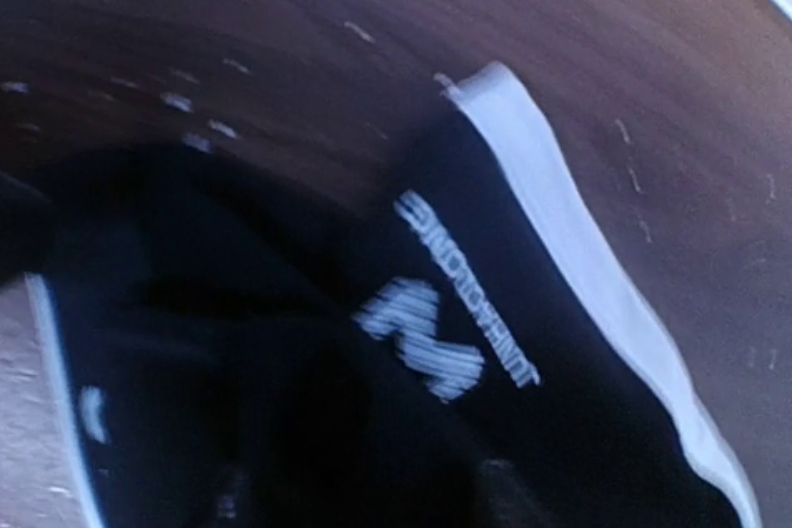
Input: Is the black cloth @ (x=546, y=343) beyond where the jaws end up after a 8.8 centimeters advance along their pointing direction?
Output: No.
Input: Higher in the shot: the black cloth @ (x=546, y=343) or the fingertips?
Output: The black cloth @ (x=546, y=343).
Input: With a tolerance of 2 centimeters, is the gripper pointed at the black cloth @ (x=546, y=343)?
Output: No.
